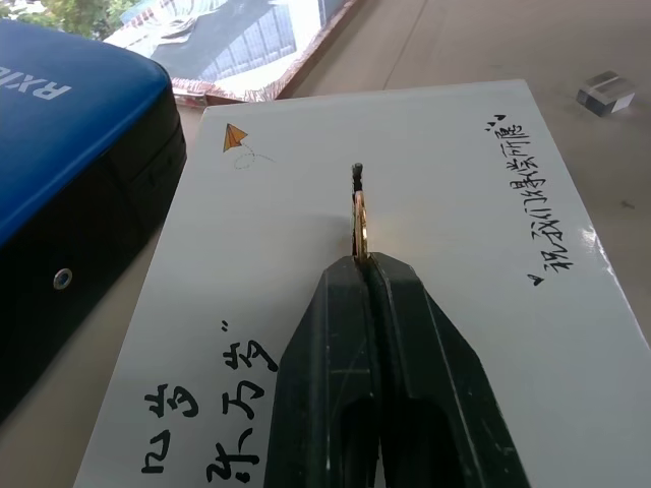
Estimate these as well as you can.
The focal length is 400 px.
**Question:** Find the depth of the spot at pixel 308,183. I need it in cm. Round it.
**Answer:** 13 centimeters

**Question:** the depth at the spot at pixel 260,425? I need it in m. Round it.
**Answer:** 0.09 meters

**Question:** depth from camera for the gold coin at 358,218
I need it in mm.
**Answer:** 110 millimeters

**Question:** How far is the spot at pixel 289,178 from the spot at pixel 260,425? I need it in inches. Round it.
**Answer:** 3 inches

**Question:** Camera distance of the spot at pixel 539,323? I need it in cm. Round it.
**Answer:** 10 centimeters

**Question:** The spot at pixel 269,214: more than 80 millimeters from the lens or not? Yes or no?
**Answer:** Yes

